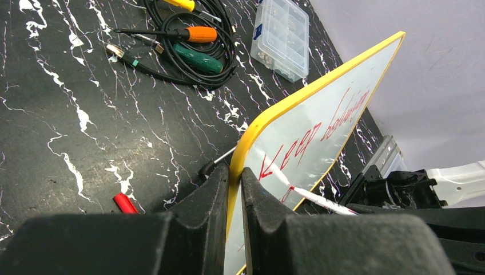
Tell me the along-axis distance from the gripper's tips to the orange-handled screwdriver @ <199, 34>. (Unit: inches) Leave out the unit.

12.6

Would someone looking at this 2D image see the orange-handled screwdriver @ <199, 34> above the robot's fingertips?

yes

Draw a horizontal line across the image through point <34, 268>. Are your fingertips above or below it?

above

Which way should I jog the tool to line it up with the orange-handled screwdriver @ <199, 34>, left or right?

left

